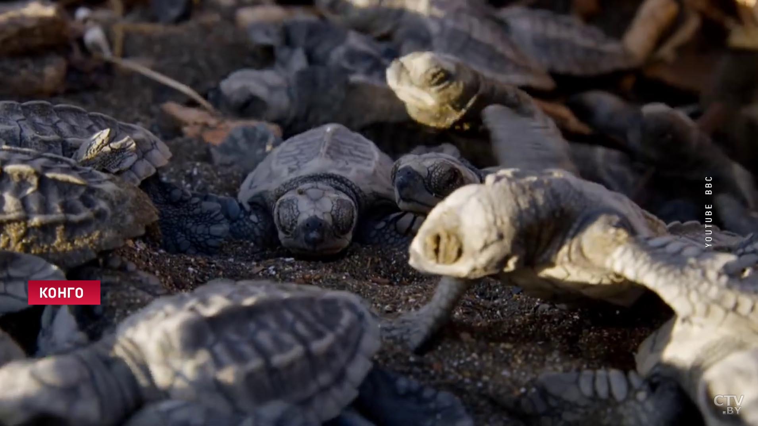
1. At what distance from the camera does the turtle shell at pixel [256, 347] appear?
About 18.2 cm
2. At what distance from the camera does the dark gray turtle at pixel [527, 242] appear?
About 19.0 cm
3. Guess the length of the turtle shell at pixel [256, 347].
About 4.0 cm
